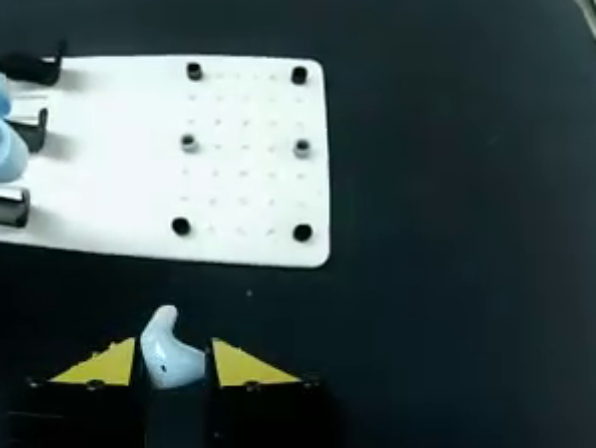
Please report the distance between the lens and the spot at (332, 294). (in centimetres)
Along the camera's viewing axis, the spot at (332, 294) is 29.1 centimetres out.
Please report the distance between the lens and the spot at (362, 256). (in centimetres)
Along the camera's viewing axis, the spot at (362, 256) is 29.9 centimetres out.
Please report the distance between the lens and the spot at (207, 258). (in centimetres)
Along the camera's viewing axis, the spot at (207, 258) is 27.4 centimetres out.
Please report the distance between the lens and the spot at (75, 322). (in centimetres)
Along the camera's viewing axis, the spot at (75, 322) is 25.8 centimetres out.
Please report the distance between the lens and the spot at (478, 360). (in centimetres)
Along the camera's viewing axis, the spot at (478, 360) is 29.7 centimetres out.
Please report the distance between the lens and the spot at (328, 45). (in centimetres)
Along the camera's viewing axis, the spot at (328, 45) is 33.6 centimetres out.
